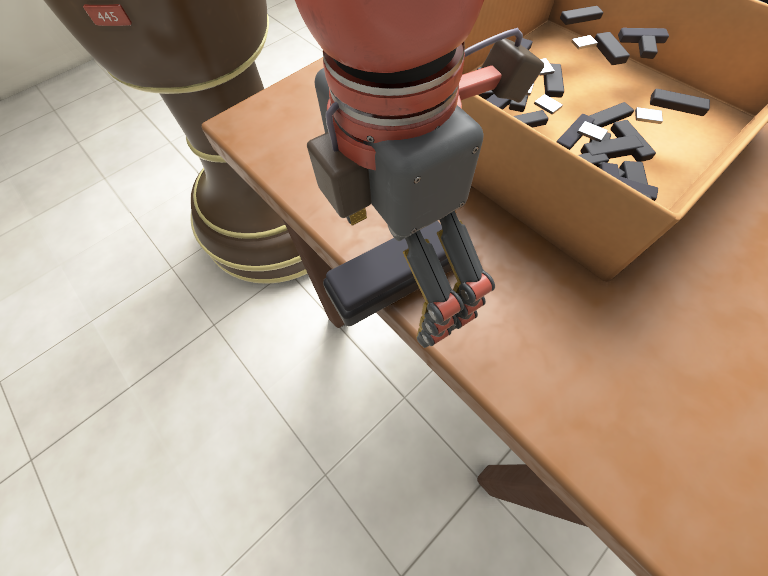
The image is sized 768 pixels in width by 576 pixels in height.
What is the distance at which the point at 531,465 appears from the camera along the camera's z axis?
0.33m

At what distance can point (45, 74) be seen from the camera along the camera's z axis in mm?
1799

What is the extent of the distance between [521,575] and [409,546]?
0.28 m

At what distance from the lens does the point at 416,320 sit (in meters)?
0.37

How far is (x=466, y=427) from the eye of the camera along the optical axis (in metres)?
1.02

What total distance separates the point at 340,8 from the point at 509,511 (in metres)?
1.10

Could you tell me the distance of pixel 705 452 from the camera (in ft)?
1.00

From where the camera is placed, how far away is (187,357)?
113.6cm

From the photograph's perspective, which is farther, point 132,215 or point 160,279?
point 132,215

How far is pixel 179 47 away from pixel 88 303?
3.362ft

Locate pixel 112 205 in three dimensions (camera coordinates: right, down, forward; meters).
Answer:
(-1.091, -0.331, 1.429)

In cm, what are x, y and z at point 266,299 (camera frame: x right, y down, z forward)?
(-40.3, 3.9, 122.0)

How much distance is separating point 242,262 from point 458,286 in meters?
1.03

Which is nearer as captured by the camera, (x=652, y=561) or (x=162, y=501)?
(x=652, y=561)

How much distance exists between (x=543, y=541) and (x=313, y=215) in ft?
3.24

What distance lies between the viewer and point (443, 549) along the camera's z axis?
0.89 meters

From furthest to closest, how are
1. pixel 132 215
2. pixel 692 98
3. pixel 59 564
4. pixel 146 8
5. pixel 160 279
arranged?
pixel 132 215 > pixel 160 279 > pixel 59 564 > pixel 146 8 > pixel 692 98

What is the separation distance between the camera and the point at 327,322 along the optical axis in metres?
1.18

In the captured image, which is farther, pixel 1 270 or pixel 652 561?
pixel 1 270

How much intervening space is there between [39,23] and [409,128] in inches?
98.95

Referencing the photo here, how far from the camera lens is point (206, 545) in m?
0.91

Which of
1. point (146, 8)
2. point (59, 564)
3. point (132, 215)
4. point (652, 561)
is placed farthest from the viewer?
point (132, 215)

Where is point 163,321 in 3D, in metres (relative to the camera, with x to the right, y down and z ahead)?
(-0.741, 0.113, 1.195)
